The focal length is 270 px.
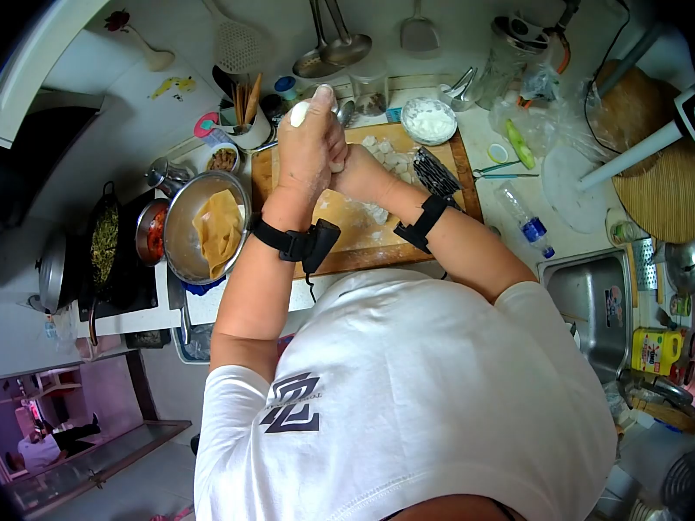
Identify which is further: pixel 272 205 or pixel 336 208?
pixel 336 208

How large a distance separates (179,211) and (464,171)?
769 millimetres

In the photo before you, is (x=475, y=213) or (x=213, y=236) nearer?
(x=475, y=213)

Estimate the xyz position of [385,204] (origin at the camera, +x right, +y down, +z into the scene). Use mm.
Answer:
(49, -74, 343)

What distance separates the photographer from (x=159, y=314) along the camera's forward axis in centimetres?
72.3

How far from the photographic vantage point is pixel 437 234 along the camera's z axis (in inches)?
12.95

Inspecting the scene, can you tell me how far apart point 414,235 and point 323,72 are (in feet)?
1.662

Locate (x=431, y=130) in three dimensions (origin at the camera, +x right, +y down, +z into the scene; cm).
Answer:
(20.3, -32.1, 57.7)

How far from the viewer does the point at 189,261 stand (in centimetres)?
64.9

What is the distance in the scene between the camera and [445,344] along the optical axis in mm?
207

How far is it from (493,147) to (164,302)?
1.093 meters

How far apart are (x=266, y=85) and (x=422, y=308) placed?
28.61 inches

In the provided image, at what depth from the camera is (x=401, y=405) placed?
0.569 feet

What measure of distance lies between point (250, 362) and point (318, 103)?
0.290 metres

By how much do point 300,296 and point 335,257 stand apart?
5.19 inches

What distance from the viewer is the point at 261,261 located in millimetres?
293

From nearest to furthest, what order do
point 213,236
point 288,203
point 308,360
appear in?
point 308,360
point 288,203
point 213,236

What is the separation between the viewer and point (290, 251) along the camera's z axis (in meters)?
0.300

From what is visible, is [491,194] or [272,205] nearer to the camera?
[272,205]

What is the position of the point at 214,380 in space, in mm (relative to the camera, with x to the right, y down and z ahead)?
(-145, 127, 241)

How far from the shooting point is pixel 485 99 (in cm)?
60.0

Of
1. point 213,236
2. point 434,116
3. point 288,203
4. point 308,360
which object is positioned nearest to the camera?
point 308,360

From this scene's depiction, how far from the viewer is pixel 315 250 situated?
1.133 feet
